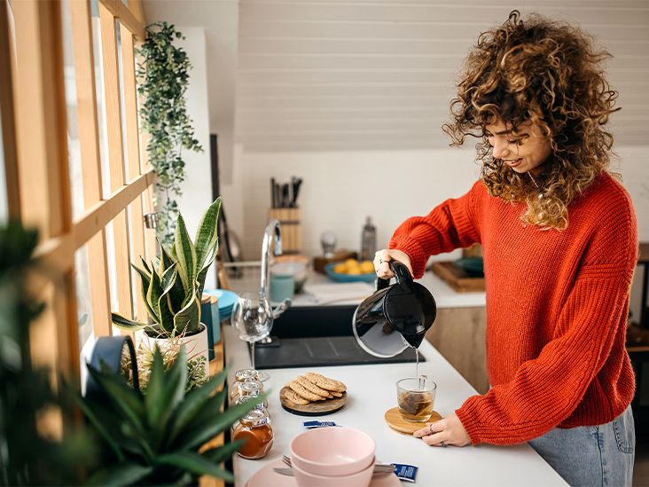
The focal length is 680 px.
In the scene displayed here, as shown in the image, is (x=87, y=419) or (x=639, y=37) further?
(x=639, y=37)

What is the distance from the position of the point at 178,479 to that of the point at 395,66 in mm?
2833

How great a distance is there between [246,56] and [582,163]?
2.11 meters

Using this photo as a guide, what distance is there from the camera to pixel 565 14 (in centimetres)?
321

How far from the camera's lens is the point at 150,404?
0.88 metres

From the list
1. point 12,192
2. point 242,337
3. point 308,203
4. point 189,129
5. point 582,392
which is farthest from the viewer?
point 308,203

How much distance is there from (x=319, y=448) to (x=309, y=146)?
2.73m

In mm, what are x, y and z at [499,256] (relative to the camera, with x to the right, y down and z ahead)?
(446, 34, 1721)

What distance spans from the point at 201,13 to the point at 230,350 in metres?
1.22

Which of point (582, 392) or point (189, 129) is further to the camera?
point (189, 129)

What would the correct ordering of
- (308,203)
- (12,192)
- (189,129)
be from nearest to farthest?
(12,192), (189,129), (308,203)

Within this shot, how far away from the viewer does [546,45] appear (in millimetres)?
1402

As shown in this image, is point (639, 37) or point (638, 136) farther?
point (638, 136)

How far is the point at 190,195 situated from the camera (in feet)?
8.52

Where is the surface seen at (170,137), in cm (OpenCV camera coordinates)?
(-55, -38, 240)

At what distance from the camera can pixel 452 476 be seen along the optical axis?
140 centimetres

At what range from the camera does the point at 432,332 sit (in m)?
3.23

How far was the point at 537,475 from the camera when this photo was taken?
1.42 metres

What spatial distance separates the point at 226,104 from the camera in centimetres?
329

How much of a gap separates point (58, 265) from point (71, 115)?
6.85ft

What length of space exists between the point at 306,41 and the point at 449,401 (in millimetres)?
1988

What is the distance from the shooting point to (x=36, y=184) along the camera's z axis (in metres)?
0.87

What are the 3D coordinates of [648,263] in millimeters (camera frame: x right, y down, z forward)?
(1828, 110, 3809)
